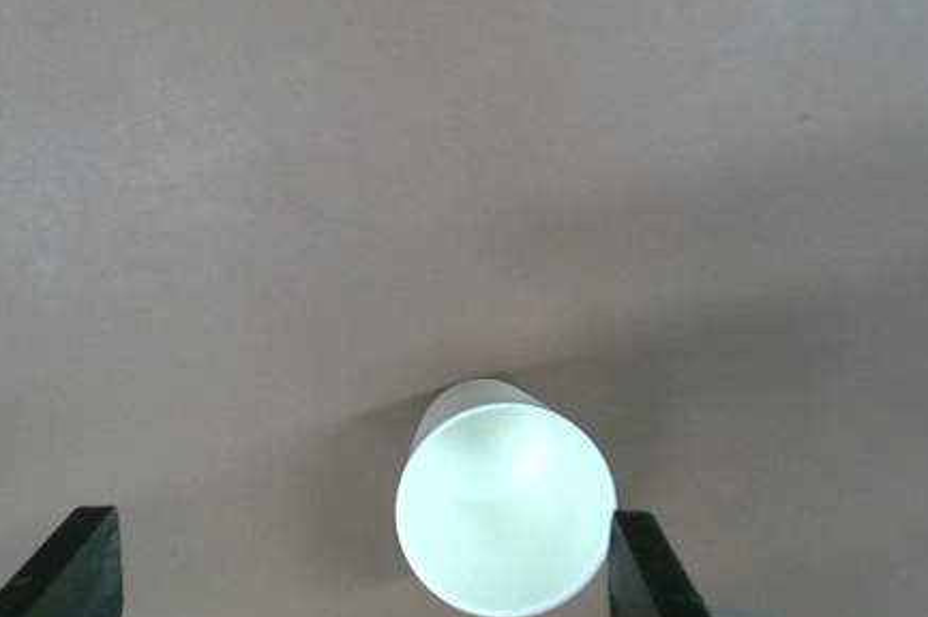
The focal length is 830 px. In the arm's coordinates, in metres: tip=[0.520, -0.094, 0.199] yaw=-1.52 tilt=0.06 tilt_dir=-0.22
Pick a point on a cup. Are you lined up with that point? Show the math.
Cup: at (506, 489)
Where the gripper would land: (386, 368)
Gap right in the picture ~ 0.052 m
Gap up in the picture ~ -0.055 m
Picture right, in the arm's axes = (cos(yaw), sin(yaw)) = (cos(-1.52), sin(-1.52)) = (0.051, -0.999)
Picture up, in the arm's axes = (-sin(yaw), cos(yaw)) = (0.999, 0.051)
Move = gap right * picture right + gap up * picture up = 0.052 * (0.051, -0.999) + (-0.055) * (0.999, 0.051) = (-0.052, -0.055) m
New position = tip + move = (0.520, -0.094) + (-0.052, -0.055) = (0.468, -0.149) m
Distance to move = sqrt((-0.052)**2 + (-0.055)**2) = 0.076 m
Lined up (within 0.02 m)? 0.076 >= 0.02, so no
